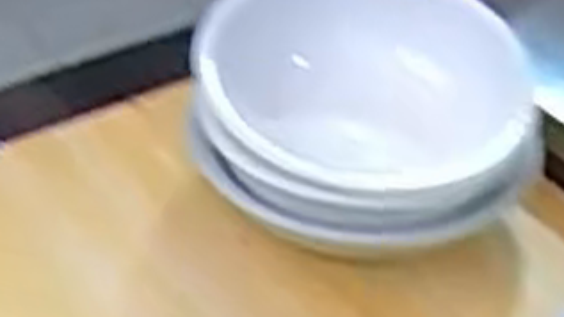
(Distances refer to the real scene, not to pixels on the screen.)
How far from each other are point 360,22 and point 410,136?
9.4 cm

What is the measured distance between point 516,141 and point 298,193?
0.471ft

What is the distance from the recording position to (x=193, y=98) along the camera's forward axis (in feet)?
3.371

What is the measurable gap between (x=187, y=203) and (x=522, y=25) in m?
0.279

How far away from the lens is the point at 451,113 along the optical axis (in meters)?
1.037

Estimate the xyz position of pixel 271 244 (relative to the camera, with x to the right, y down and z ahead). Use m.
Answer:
(-0.007, 0.059, 0.970)

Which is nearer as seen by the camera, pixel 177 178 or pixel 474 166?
pixel 474 166

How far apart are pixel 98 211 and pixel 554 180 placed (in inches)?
12.81

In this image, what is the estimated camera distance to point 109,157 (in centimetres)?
106.4

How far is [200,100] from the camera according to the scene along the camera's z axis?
3.344 feet

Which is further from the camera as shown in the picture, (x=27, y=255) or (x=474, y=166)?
(x=27, y=255)

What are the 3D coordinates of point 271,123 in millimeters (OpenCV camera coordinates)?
(-8, -26, 1050)

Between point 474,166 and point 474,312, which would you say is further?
point 474,312

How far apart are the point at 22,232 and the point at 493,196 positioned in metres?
0.351

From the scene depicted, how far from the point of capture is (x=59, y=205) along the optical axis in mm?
1039

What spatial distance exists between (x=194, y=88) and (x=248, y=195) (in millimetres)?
107

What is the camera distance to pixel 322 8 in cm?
100.0

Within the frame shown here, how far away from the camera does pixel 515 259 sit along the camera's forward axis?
1.011 m

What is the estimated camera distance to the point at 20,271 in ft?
3.355

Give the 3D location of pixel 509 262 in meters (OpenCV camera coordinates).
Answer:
(0.157, 0.072, 1.009)

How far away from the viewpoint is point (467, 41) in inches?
41.09
